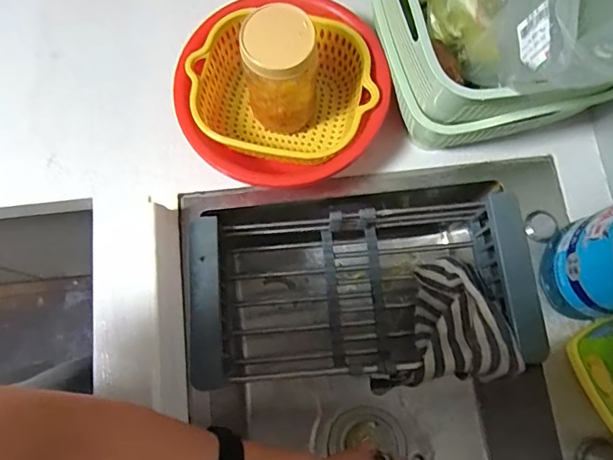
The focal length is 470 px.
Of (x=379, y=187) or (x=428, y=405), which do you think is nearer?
(x=379, y=187)

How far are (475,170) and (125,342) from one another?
442mm

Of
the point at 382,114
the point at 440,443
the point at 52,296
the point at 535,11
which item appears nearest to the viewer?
the point at 535,11

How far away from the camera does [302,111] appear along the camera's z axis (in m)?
0.542

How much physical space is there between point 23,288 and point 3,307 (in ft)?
0.213

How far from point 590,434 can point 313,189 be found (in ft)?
1.269

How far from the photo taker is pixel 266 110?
0.511 metres

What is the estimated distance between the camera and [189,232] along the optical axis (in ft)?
1.771

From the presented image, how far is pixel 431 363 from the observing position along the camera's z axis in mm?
517

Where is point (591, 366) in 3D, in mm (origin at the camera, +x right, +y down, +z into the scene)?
(270, 129, 452)

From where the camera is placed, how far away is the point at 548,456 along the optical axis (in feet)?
2.208

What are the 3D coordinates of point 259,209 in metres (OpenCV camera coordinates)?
(-0.055, -0.024, 0.563)

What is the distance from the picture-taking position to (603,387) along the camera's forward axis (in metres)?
0.445

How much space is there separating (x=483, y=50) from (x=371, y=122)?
0.408 feet

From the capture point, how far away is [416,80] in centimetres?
45.2

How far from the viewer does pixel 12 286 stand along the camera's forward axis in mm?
1250

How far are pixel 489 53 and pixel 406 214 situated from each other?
0.208m

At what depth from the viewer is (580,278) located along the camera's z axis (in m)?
0.445

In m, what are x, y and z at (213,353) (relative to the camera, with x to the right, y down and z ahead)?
(-0.104, 0.137, 0.526)

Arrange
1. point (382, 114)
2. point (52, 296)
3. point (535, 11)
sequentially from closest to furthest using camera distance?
point (535, 11) → point (382, 114) → point (52, 296)

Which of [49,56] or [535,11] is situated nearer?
[535,11]

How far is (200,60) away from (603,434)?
57.1cm

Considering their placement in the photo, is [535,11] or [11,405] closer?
[11,405]
